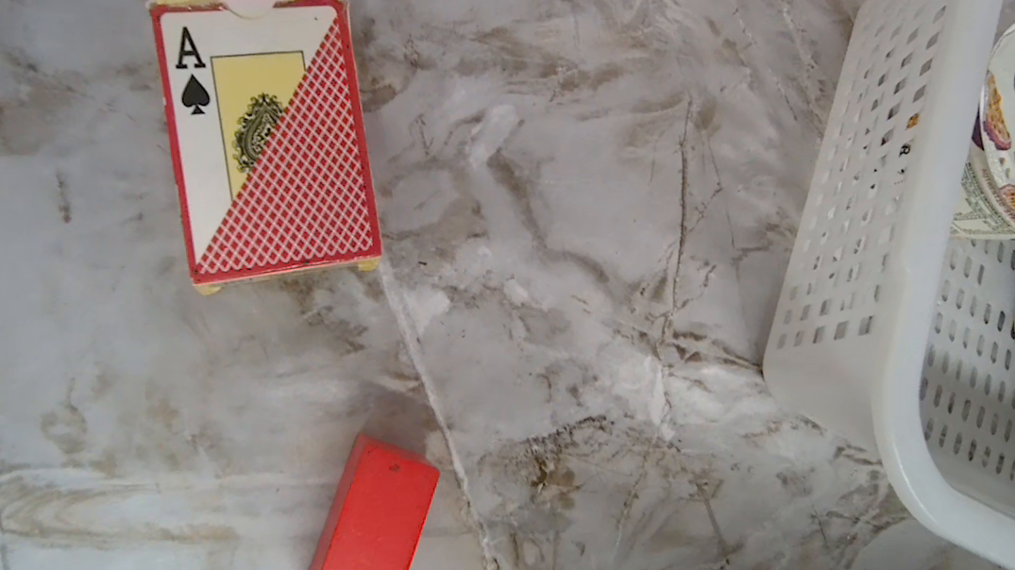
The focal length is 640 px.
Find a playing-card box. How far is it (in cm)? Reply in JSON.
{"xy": [257, 54], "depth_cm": 21.9}
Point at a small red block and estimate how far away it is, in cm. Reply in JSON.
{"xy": [370, 529], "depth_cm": 20.7}
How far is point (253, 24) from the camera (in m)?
0.219
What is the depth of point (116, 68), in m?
0.225
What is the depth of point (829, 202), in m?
0.258
